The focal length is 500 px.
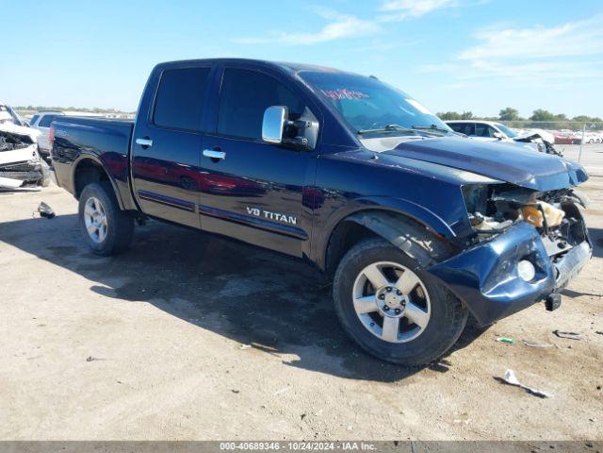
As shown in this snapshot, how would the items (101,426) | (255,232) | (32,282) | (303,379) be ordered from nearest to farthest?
(101,426) → (303,379) → (255,232) → (32,282)

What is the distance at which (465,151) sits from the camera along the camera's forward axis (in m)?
3.46

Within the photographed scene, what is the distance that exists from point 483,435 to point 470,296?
0.75 metres

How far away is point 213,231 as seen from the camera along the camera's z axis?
4473mm

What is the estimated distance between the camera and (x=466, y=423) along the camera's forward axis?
2.73 meters

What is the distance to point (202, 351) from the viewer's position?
3.50 metres

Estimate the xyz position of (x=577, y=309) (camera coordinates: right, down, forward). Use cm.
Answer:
(240, 72, 434)

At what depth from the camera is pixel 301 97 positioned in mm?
3797

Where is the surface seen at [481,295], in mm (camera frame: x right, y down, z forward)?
(1043, 400, 2881)

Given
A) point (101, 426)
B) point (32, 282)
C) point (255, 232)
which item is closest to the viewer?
point (101, 426)

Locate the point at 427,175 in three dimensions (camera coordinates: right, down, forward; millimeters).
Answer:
(783, -320, 3102)

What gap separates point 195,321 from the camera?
3998 mm

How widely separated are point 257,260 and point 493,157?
3038 millimetres

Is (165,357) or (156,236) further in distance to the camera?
(156,236)

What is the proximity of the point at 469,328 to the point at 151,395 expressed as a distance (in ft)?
8.01

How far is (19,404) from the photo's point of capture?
2.84 m

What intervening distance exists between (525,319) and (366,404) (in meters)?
1.93

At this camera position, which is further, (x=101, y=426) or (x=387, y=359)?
(x=387, y=359)

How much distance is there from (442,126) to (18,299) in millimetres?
4065

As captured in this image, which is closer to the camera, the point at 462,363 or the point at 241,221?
the point at 462,363

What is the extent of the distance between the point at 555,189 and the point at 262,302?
8.22 feet

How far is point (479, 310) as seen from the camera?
292 cm

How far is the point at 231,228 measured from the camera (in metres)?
4.26
